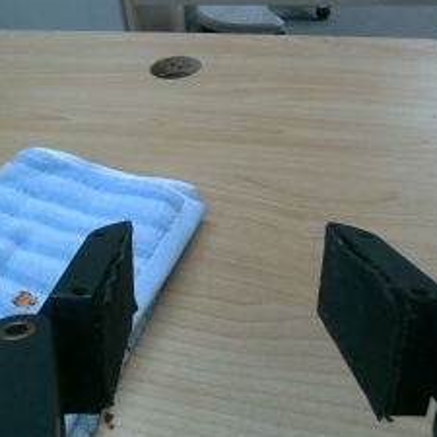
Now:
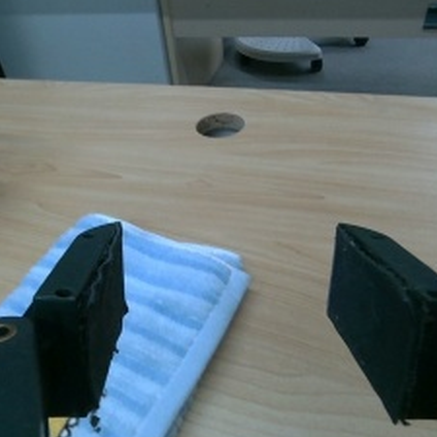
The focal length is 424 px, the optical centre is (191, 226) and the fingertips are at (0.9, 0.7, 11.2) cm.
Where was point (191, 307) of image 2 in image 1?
[140, 236]
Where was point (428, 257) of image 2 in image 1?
[392, 183]
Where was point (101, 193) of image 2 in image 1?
[46, 134]
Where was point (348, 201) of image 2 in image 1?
[309, 133]
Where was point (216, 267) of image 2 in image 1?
[168, 194]
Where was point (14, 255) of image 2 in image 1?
out of view
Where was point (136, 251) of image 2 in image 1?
[80, 184]
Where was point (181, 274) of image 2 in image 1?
[129, 204]
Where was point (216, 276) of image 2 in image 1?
[167, 204]
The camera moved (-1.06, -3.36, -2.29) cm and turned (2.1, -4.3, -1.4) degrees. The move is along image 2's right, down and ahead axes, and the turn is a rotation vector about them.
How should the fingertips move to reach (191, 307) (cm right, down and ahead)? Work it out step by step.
Same point in image 1: (140, 236)
Lens distortion: small
Without the rotation = (140, 236) rotated by (-2.1, 4.3, 1.4) degrees = (172, 251)
Disparity in y = 251 - 307 = -56 px
Pixels from centre = 251 - 226 = 25 px
Depth = (focal length * move down - pixels from centre * move ahead) / disparity = (424 * (-3.36) - 25 * (-2.29)) / (-56) = (-1424.64 - (-57.25)) / (-56) = -1367.39 / (-56) = 24.4 cm
Right of the camera = (x - centre x) * depth / focal length = (191 - 191) * 24.4 / 424 = 0.0 cm
Down from the camera = (y - centre y) * depth / focal length = (307 - 226) * 24.4 / 424 = 4.7 cm
Offset = (right, down, depth) - fingertips = (0.0, 4.7, 24.4) - (0.9, 0.7, 11.2) = (-0.9, 4.0, 13.2) cm
Between the fingers? no
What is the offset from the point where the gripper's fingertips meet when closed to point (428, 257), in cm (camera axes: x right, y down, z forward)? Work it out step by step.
Same point in image 1: (392, 183)
Lens distortion: small
Without the rotation = (392, 183) rotated by (-2.1, 4.3, 1.4) degrees = (433, 203)
Disparity in y = 203 - 257 = -54 px
Pixels from centre = 203 - 226 = -23 px
Depth = (focal length * move down - pixels from centre * move ahead) / disparity = (424 * (-3.36) - (-23) * (-2.29)) / (-54) = (-1424.64 - 52.67) / (-54) = -1477.31 / (-54) = 27.4 cm
Right of the camera = (x - centre x) * depth / focal length = (428 - 191) * 27.4 / 424 = 15.3 cm
Down from the camera = (y - centre y) * depth / focal length = (257 - 226) * 27.4 / 424 = 2.0 cm
Offset = (right, down, depth) - fingertips = (15.3, 2.0, 27.4) - (0.9, 0.7, 11.2) = (14.4, 1.3, 16.2) cm
Between the fingers? no
